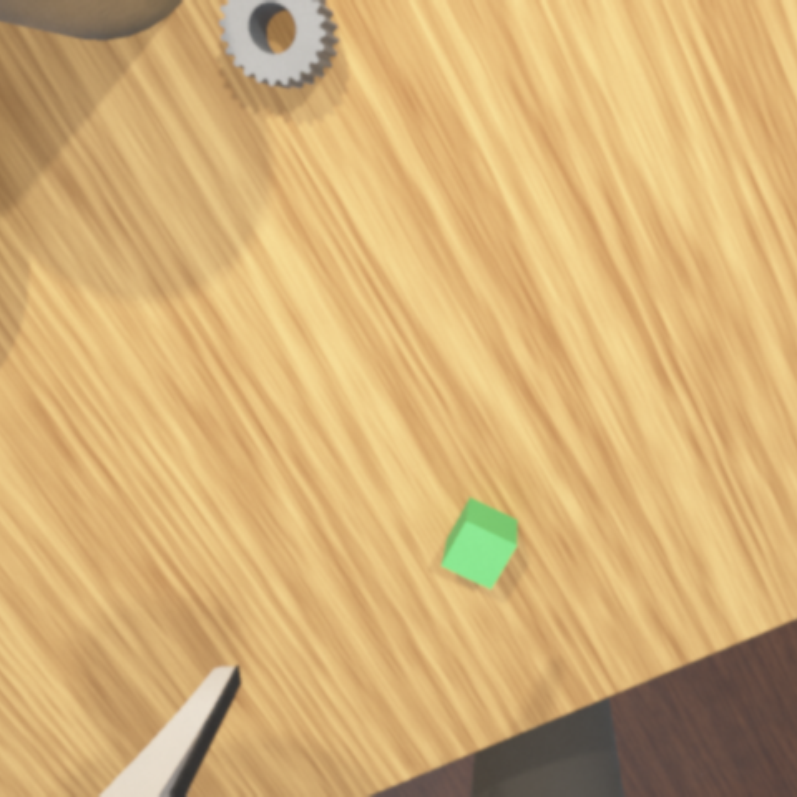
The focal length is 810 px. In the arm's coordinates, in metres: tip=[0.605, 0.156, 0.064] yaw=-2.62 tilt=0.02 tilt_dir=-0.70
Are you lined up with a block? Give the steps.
Block: at (480, 543)
Where the gripper would land: (525, 428)
Gap right in the image ~ -0.015 m
Gap up in the image ~ -0.034 m
Image right, in the arm's axes = (cos(yaw), sin(yaw)) = (cos(-2.62), sin(-2.62)) = (-0.867, -0.498)
Image up, in the arm's axes = (-sin(yaw), cos(yaw)) = (0.498, -0.867)
Move = gap right * image right + gap up * image up = -0.015 * (-0.867, -0.498) + (-0.034) * (0.498, -0.867) = (-0.004, 0.037) m
Goal = tip + move = (0.605, 0.156) + (-0.004, 0.037) = (0.601, 0.193) m
Length of the move = sqrt((-0.004)**2 + 0.037**2) = 0.037 m
Lined up (within 0.02 m)? 0.037 >= 0.02, so no
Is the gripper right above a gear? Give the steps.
Gear: at (256, 45)
Where the gripper would land: (525, 428)
Gap right in the image ~ -0.076 m
Gap up in the image ~ 0.123 m
Image right, in the arm's axes = (cos(yaw), sin(yaw)) = (cos(-2.62), sin(-2.62)) = (-0.867, -0.498)
Image up, in the arm's axes = (-sin(yaw), cos(yaw)) = (0.498, -0.867)
Move = gap right * image right + gap up * image up = -0.076 * (-0.867, -0.498) + 0.123 * (0.498, -0.867) = (0.127, -0.069) m
Goal = tip + move = (0.605, 0.156) + (0.127, -0.069) = (0.732, 0.087) m
Length of the move = sqrt(0.127**2 + (-0.069)**2) = 0.145 m
Lined up (within 0.02 m)? 0.145 >= 0.02, so no
